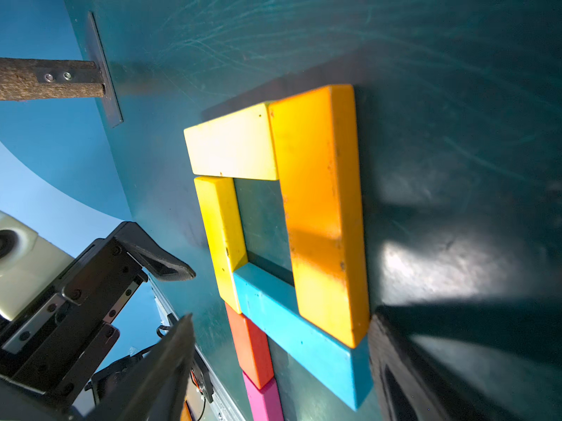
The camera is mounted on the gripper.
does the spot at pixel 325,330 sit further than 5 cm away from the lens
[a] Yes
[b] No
a
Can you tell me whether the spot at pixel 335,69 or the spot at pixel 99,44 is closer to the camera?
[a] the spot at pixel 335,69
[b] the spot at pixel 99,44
a
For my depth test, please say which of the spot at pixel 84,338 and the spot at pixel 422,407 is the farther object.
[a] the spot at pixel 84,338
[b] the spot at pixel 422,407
a
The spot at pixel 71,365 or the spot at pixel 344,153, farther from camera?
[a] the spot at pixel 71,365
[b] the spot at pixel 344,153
a
